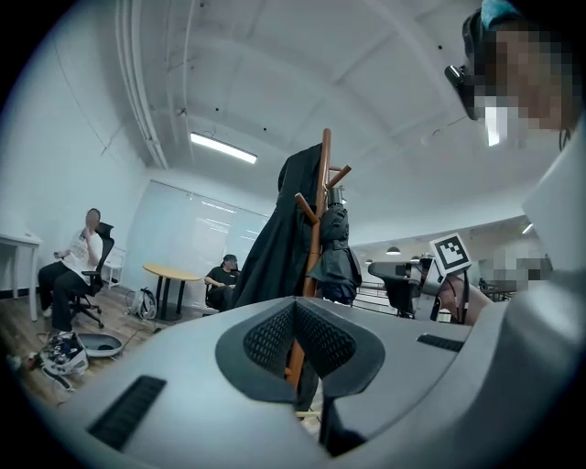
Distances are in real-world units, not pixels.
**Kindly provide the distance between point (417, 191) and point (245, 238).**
Roughly 416 centimeters in a straight line.

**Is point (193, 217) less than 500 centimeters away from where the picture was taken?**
Yes

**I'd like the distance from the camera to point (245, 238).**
Close to 335 centimeters.

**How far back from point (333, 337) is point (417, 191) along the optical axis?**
It's 231 centimeters deeper.

